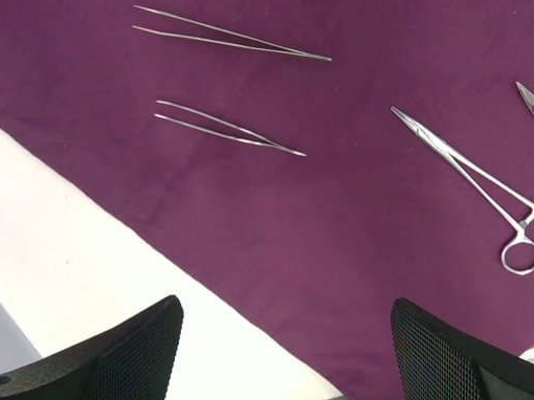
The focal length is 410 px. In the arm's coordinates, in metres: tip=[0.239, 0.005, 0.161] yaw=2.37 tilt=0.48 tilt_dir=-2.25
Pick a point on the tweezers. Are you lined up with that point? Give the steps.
Tweezers: at (277, 48)
Spot straight below the gripper: (297, 200)
Error right in the image ≈ -0.013 m
Error up in the image ≈ 0.096 m
Image right, in the arm's axes = (cos(yaw), sin(yaw)) = (cos(2.37), sin(2.37)) = (-0.717, 0.697)
Image up, in the arm's axes = (-sin(yaw), cos(yaw)) = (-0.697, -0.717)
Move = error right × image right + error up × image up = -0.013 × (-0.717, 0.697) + 0.096 × (-0.697, -0.717) = (-0.058, -0.078) m
Target = tip + move = (0.239, 0.005) + (-0.058, -0.078) = (0.181, -0.073) m
Distance to move = √((-0.058)² + (-0.078)²) = 0.097 m
Lined up (within 0.02 m)? 0.097 ≥ 0.02, so no
